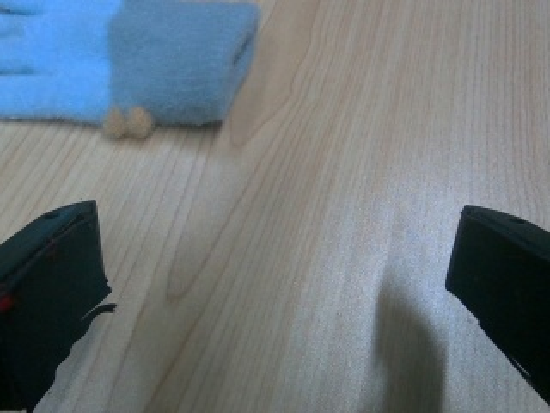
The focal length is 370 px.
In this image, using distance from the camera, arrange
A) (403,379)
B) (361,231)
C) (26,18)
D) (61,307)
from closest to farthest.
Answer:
(61,307)
(403,379)
(361,231)
(26,18)

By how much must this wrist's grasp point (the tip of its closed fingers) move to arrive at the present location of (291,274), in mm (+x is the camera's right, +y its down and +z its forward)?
(6, 13, 1)

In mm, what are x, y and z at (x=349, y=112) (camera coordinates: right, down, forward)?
(28, -36, 146)

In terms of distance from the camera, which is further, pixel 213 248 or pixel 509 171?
pixel 509 171

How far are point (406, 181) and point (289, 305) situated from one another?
0.060 meters

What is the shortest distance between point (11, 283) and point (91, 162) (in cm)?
8.3

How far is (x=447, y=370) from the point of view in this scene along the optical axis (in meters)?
0.104

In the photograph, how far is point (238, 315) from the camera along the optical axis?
108 millimetres

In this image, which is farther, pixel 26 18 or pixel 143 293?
pixel 26 18

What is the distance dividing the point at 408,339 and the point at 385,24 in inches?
5.31

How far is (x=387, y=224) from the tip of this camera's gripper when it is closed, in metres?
0.039

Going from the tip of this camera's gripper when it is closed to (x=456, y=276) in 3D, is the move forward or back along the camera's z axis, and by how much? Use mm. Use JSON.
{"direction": "back", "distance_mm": 20}

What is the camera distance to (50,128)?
0.137m

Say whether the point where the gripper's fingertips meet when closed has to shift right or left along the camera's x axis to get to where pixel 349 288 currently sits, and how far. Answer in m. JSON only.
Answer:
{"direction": "right", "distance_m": 0.023}

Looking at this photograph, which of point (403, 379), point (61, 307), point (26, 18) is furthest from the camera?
point (26, 18)

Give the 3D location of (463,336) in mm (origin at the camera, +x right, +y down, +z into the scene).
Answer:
(52, 36, 109)

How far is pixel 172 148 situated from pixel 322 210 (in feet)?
0.191

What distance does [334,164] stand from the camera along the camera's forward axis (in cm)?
13.4

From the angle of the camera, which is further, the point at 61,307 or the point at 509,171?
the point at 509,171

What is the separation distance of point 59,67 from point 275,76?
0.087 m

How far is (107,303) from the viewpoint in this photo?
10.7 centimetres

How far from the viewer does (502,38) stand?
17.0 cm

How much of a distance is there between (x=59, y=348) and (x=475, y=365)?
10.4 centimetres

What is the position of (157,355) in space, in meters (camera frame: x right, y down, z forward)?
(-0.033, 0.041, 0.101)

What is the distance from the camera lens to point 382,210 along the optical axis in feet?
0.416

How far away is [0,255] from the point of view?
0.200ft

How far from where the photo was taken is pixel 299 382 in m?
0.100
